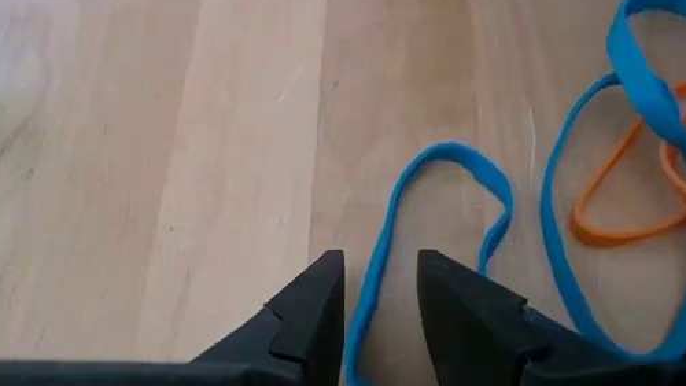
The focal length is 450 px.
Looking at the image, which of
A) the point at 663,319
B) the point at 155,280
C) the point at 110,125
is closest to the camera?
the point at 663,319

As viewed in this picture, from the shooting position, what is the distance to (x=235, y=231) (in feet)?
0.419

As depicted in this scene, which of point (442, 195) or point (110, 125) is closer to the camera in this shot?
point (442, 195)

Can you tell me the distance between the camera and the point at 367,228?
0.402 feet

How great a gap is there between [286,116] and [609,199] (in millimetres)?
95

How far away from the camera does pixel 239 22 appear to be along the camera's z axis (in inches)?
6.13

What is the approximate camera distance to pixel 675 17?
133mm

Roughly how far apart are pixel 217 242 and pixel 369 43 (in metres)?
0.079

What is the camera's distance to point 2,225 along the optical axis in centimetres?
13.9

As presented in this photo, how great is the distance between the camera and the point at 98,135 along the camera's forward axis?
5.77 inches

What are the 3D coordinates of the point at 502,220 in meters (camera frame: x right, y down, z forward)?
(0.042, 0.007, 0.117)

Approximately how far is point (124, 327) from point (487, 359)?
99 millimetres

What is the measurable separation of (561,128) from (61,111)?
16.2 cm

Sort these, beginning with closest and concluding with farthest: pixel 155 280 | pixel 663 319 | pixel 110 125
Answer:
pixel 663 319
pixel 155 280
pixel 110 125

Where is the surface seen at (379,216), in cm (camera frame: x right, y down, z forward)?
(1.0, 0.7, 12.3)

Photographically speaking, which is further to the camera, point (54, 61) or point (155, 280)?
point (54, 61)

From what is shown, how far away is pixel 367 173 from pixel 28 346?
10.8 cm

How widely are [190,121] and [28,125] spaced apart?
6.0cm

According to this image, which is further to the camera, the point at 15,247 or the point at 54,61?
the point at 54,61

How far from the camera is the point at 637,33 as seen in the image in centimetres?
13.3

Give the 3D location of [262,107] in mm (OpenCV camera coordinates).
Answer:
(-26, -27, 142)

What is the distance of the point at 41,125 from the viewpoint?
15.1 centimetres

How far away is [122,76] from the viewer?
0.154m
